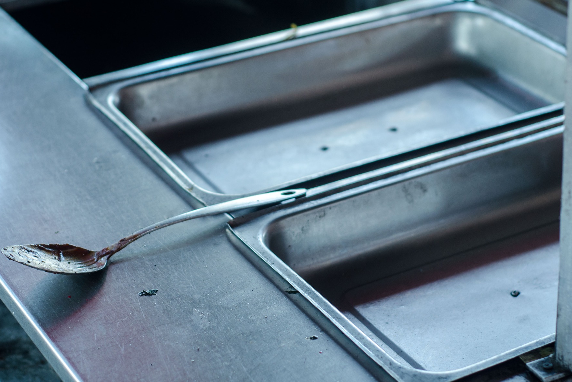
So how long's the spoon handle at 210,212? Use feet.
0.6

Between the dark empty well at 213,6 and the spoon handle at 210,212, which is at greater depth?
dark empty well

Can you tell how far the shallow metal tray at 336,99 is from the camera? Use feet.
4.4

